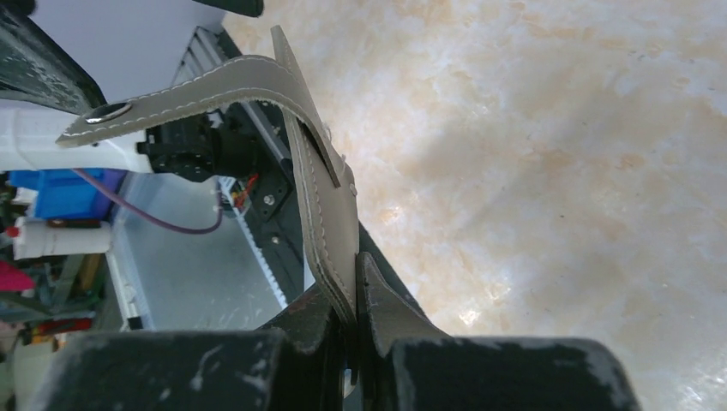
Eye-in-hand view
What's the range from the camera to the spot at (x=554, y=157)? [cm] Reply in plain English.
I'd say 29.1 cm.
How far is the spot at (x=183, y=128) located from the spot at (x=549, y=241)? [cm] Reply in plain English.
About 39.5 cm apart.
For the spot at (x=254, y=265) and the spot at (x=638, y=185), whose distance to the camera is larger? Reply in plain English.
The spot at (x=254, y=265) is further.
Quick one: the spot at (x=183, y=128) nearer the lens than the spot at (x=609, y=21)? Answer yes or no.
No.
